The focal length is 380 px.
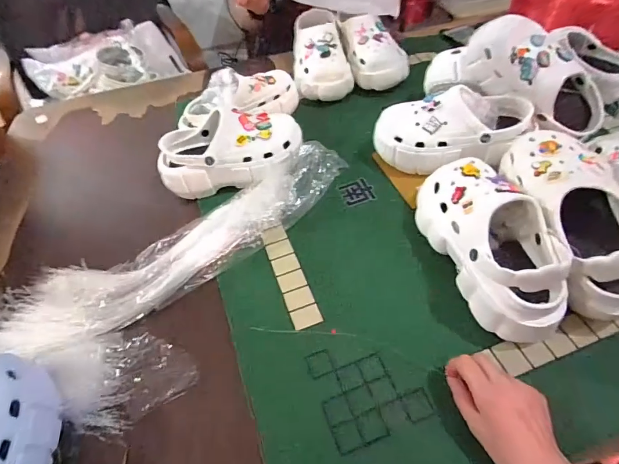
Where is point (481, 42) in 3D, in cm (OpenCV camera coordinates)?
(27.1, -29.9, 59.2)

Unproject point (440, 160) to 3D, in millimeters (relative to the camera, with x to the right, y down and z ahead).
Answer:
(211, -116, 606)

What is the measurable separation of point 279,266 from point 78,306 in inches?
10.53

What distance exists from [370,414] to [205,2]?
2.573 metres

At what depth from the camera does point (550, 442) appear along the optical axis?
0.362 m

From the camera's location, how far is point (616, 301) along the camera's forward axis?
0.431 metres

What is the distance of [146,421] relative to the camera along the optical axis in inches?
17.37

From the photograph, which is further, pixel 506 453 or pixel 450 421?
pixel 450 421

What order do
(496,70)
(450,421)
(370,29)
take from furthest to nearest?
1. (370,29)
2. (496,70)
3. (450,421)

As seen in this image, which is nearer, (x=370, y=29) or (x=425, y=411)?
(x=425, y=411)

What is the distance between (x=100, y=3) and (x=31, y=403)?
127.8cm

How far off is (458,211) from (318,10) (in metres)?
0.611

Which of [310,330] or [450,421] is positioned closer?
[450,421]

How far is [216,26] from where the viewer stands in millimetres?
2389

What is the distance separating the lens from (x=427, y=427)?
1.340 ft

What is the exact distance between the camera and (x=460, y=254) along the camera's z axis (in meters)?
0.477

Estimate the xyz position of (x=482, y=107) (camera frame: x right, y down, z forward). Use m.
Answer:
(0.264, -0.191, 0.571)

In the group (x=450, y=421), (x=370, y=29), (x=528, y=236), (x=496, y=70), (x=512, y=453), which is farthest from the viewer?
(x=370, y=29)

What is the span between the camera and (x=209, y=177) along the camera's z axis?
63.5 centimetres

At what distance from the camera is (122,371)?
0.465 meters

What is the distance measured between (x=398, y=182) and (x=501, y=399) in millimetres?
370

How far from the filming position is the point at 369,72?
0.783 metres

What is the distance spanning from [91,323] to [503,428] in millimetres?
481
